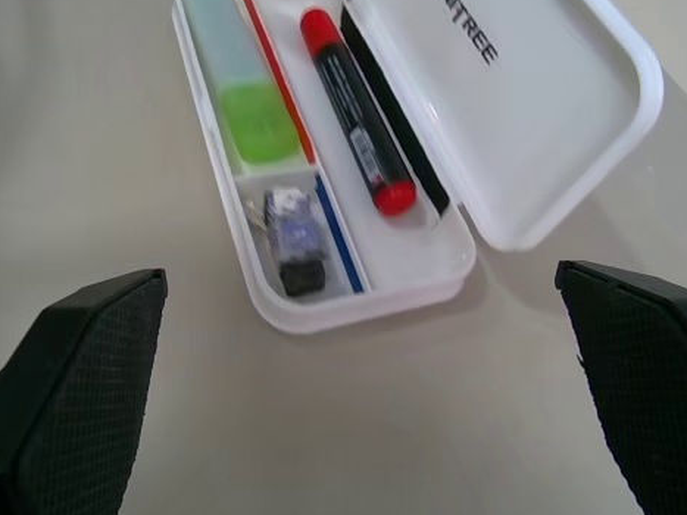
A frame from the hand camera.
Depth estimate for the surface at 446,28, please.
1: 38.6cm 2: 25.6cm
2
Judge whether the surface at 265,280 lies more than 48cm away from the camera.
1: No 2: Yes
1
At what distance from the camera does the surface at 317,314 appear?
1: 7.8cm 2: 20.5cm 3: 12.7cm
2
In this picture, how far from the camera is the surface at 361,53?
1: 28.5cm 2: 50.0cm 3: 87.7cm 4: 16.2cm
1
If I'm looking through this camera, how far away is the surface at 390,214?
1: 13.5cm 2: 43.0cm 3: 24.1cm
3
How far are the surface at 361,53 and the surface at 268,272 from each other?
1: 13.1cm 2: 27.8cm
1
Quick one: depth of the surface at 268,272?
1: 22.1cm 2: 14.4cm
1
